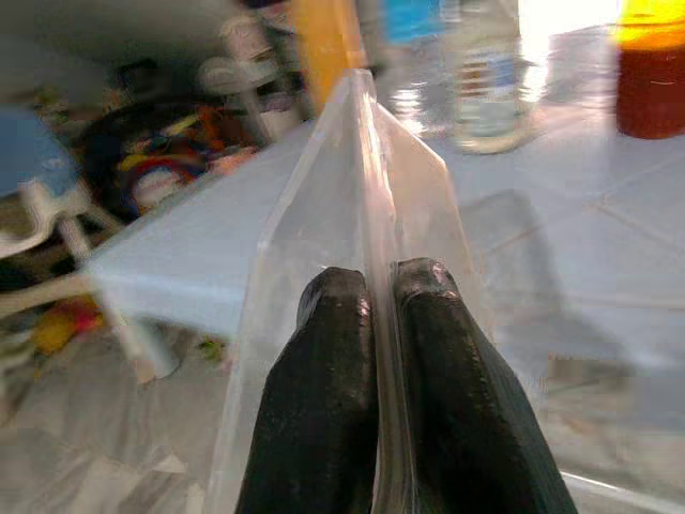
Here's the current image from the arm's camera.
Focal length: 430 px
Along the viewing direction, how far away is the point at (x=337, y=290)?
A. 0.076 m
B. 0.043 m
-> A. 0.076 m
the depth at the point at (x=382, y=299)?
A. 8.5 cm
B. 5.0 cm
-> A. 8.5 cm
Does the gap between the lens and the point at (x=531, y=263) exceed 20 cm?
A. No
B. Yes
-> B. Yes
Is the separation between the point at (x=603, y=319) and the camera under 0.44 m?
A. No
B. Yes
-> B. Yes
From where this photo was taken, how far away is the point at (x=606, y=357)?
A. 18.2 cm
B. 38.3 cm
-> A. 18.2 cm
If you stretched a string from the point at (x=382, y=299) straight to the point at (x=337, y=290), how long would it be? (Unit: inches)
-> 0.5 in
